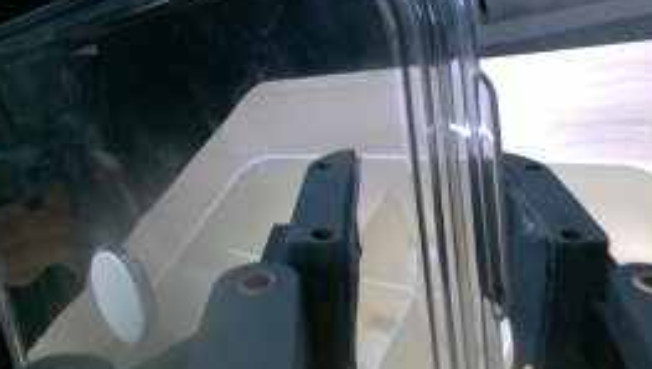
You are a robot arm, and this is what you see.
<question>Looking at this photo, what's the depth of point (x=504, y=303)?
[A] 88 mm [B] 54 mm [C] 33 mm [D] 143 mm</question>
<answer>A</answer>
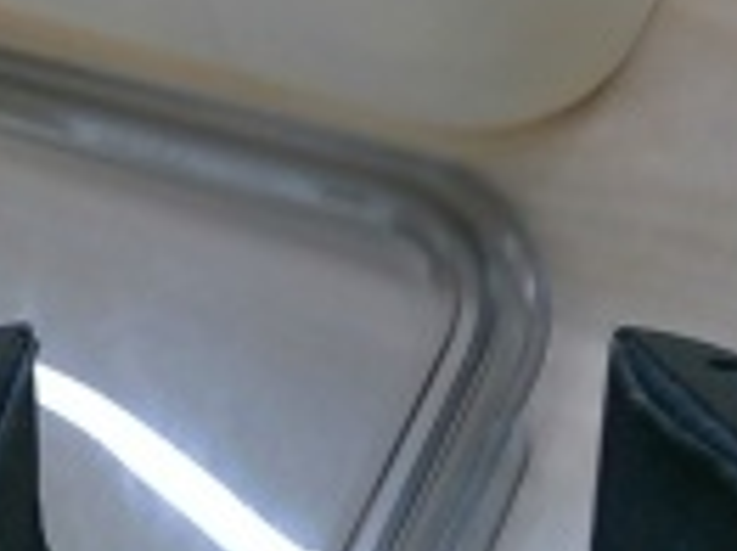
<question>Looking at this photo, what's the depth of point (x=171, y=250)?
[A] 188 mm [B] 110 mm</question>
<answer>A</answer>
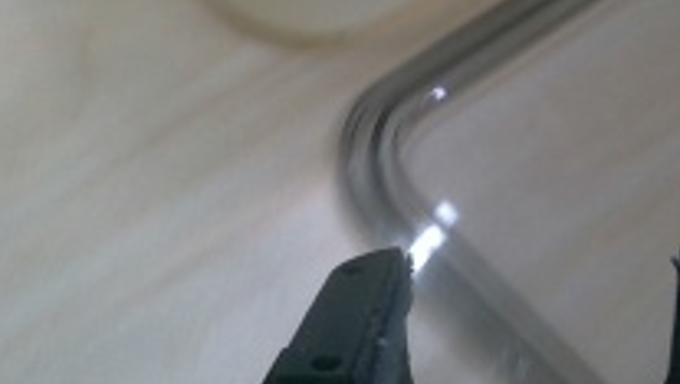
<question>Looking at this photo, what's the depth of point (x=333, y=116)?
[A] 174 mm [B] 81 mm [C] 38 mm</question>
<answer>A</answer>
